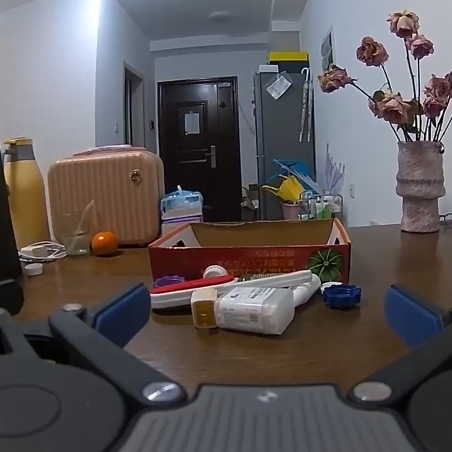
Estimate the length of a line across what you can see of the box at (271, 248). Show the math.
True span ≈ 32.6 cm
Edge pixels: (148, 247), (350, 250)
Span in pixels = √((350 − 148)² + (250 − 247)²) = 202 px
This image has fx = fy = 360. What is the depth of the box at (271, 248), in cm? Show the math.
Depth = focal length × true span ÷ span in pixels = 360 × 32.6 ÷ 202 = 58.1 cm
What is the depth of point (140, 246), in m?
0.87
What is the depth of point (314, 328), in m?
0.42
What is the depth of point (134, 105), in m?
4.17
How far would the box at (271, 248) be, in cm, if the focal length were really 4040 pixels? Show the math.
Depth = focal length × true span ÷ span in pixels = 4040 × 32.6 ÷ 202 = 652.0 cm
